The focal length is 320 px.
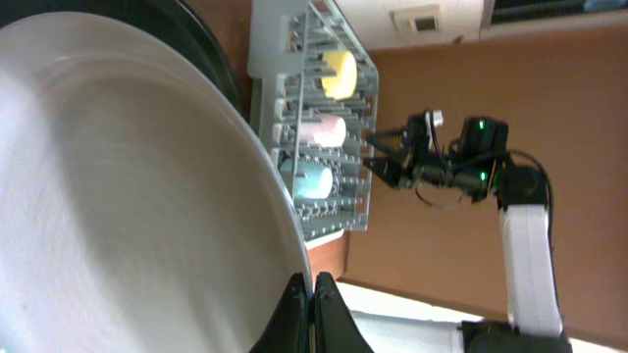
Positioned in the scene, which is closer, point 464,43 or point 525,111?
point 525,111

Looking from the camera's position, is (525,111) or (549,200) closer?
(549,200)

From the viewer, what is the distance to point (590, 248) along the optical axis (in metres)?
0.82

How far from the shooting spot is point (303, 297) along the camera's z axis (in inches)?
3.01

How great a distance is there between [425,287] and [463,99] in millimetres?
613

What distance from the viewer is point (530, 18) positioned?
3.042 feet

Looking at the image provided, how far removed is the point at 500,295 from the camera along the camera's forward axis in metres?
0.91

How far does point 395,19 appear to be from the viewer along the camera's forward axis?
37.41 inches

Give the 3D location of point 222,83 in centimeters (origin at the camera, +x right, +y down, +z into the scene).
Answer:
(-13.6, -13.8, 46.8)

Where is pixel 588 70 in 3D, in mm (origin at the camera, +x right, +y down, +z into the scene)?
(744, -291, 857)

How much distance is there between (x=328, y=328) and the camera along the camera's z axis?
0.06 m

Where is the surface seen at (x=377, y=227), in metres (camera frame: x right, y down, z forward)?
(0.214, 0.174, 1.089)

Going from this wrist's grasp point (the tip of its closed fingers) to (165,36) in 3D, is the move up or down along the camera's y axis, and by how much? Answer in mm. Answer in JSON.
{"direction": "up", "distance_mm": 201}

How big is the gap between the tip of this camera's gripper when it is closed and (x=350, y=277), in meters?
1.07

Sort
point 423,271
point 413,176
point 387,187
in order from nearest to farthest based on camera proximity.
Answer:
1. point 413,176
2. point 423,271
3. point 387,187

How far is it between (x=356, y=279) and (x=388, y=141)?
2.299 feet

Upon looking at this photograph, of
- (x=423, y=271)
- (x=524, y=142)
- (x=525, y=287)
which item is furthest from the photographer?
(x=423, y=271)

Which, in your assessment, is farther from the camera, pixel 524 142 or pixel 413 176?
pixel 524 142

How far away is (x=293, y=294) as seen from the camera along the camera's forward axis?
3.03 inches

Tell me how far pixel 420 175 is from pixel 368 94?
48.1cm

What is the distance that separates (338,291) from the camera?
0.08 meters

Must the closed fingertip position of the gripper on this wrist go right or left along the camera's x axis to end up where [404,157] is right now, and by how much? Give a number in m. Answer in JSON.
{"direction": "right", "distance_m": 0.150}

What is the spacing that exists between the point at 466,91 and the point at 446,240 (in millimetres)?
478

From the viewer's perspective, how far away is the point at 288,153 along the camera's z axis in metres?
0.52

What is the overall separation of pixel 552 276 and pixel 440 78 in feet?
2.54

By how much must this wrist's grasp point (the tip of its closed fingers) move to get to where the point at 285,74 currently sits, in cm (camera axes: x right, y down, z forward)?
(-4.7, -20.1, 42.0)

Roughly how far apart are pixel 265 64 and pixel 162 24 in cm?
18.5
